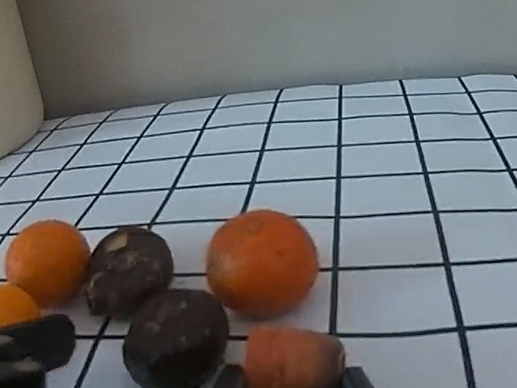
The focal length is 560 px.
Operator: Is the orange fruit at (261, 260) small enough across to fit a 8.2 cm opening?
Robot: yes
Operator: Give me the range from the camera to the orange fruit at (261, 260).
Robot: 19.8 cm
